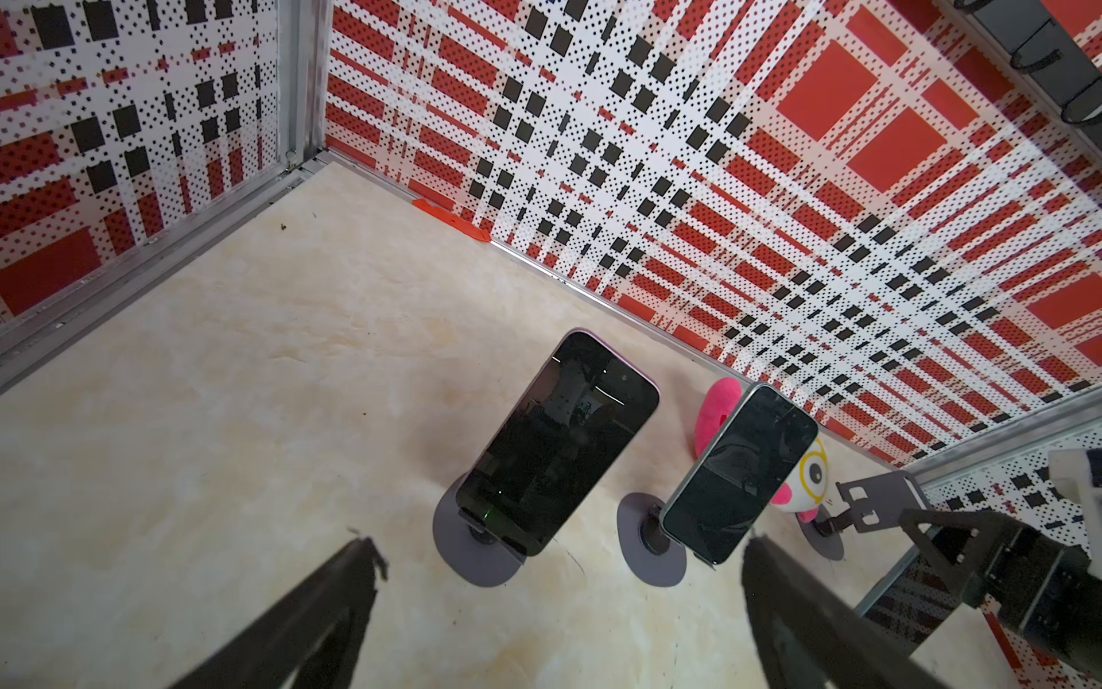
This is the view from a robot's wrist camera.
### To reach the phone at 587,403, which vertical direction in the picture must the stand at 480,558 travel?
Up

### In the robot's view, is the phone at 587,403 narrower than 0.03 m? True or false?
False

